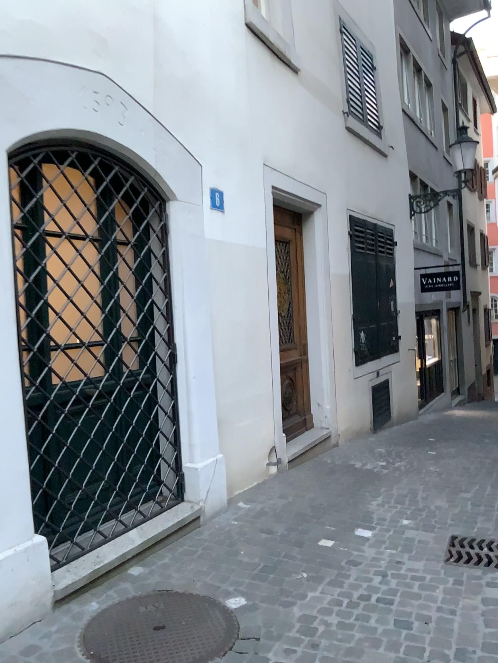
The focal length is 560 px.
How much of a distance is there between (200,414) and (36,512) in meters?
1.42

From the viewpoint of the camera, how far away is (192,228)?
13.2 feet

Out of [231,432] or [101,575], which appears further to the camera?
[231,432]

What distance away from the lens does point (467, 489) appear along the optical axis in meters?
4.53

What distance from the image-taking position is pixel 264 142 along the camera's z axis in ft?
16.4

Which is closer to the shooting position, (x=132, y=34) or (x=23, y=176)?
(x=23, y=176)

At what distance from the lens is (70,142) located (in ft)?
10.4

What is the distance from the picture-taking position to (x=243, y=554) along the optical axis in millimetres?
3369

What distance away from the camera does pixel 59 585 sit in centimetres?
277

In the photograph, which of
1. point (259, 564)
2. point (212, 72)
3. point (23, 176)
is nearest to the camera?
point (23, 176)

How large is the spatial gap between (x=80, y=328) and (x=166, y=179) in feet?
3.91

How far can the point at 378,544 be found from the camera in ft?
11.5

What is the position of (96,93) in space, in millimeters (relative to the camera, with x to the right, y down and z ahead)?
(-865, -1317, 3160)

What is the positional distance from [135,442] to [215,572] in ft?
3.15

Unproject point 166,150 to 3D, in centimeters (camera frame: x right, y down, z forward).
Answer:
(-55, -118, 375)

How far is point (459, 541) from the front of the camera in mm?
3545

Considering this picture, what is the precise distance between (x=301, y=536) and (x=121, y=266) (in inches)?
82.7

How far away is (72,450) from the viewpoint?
3252mm

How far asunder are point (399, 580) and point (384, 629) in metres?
0.53

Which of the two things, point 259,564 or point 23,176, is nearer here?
point 23,176

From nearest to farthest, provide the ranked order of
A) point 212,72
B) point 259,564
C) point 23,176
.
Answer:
point 23,176 < point 259,564 < point 212,72

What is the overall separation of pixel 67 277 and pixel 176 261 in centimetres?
87

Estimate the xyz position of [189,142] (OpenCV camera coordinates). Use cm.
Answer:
(-42, -131, 398)
